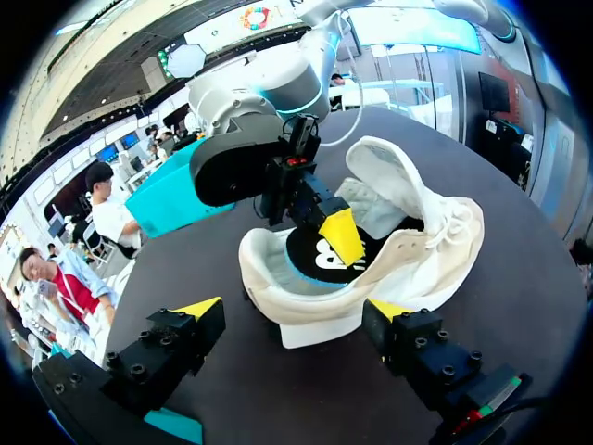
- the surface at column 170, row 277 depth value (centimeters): 32.2
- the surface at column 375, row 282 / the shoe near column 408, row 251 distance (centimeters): 3.0
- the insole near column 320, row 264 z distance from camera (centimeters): 13.9
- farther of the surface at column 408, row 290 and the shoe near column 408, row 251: surface at column 408, row 290
